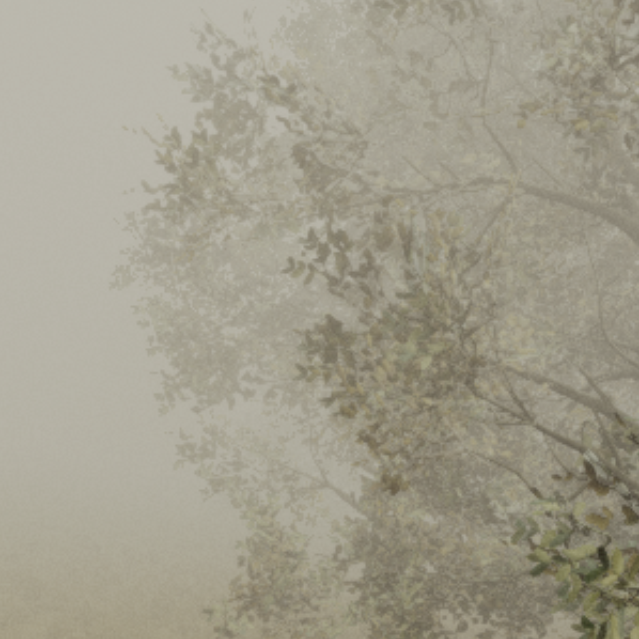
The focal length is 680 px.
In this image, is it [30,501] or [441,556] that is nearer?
[441,556]

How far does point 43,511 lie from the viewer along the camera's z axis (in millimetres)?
31365

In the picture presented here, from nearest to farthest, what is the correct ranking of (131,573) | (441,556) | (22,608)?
(441,556)
(22,608)
(131,573)

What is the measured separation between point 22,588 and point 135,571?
468cm

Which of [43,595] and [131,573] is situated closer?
[43,595]

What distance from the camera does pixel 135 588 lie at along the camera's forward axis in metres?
18.6

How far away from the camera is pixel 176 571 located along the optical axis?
73.1 feet

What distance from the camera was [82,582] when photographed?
64.1 ft

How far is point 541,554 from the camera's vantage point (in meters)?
5.09

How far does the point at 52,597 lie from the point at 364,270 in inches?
531

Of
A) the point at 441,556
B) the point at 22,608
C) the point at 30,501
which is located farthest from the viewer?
the point at 30,501

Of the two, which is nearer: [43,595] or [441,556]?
[441,556]

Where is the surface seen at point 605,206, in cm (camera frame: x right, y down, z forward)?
(402, -154, 920)

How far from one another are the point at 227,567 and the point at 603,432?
2114cm

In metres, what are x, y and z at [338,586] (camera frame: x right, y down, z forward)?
(0.42, 5.02, 12.38)

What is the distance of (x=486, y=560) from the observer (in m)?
11.1

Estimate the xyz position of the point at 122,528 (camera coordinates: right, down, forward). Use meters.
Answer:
(-8.02, 9.01, 29.56)

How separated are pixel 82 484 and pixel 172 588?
102 feet

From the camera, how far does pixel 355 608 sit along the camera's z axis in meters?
11.0

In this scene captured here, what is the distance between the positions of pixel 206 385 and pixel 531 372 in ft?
30.1

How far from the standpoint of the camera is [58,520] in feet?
95.7
